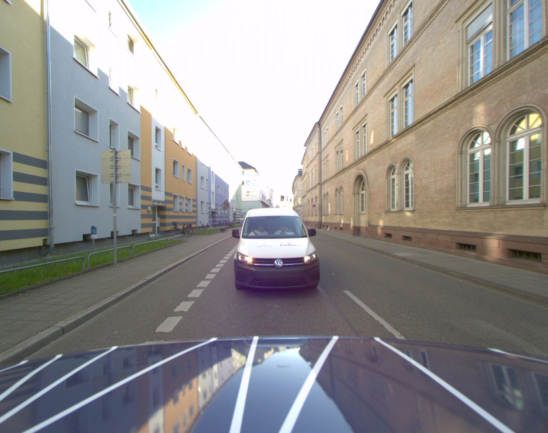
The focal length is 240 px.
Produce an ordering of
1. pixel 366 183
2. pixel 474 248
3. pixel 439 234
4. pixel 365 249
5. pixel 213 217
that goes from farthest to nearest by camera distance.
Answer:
pixel 213 217, pixel 366 183, pixel 365 249, pixel 439 234, pixel 474 248

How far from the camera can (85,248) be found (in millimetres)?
9042

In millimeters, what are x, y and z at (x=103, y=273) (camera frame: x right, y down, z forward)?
(-4885, 1612, 6329)

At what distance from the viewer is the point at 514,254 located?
7242mm

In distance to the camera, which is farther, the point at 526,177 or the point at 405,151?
the point at 405,151

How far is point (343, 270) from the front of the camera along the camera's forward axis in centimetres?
765

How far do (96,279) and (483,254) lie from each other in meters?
11.6

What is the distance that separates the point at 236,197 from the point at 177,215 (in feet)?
89.6

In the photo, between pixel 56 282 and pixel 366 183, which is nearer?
pixel 56 282

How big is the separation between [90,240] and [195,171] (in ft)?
49.8

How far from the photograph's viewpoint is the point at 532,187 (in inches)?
287

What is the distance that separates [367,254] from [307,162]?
31.3 metres

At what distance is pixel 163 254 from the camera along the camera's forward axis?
9703 millimetres

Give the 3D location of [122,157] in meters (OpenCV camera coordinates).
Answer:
(-4.50, -1.73, 6.62)

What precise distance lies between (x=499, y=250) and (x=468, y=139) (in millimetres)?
3949

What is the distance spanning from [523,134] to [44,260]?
13.7m

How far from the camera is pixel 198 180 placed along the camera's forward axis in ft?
79.0

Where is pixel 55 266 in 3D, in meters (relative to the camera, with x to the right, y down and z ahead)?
(-6.06, 1.39, 6.02)

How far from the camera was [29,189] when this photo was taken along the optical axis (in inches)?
260

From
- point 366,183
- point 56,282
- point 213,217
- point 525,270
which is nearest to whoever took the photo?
point 56,282

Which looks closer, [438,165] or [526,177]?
[526,177]

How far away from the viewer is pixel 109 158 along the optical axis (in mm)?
6654

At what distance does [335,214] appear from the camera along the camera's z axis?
25.6m
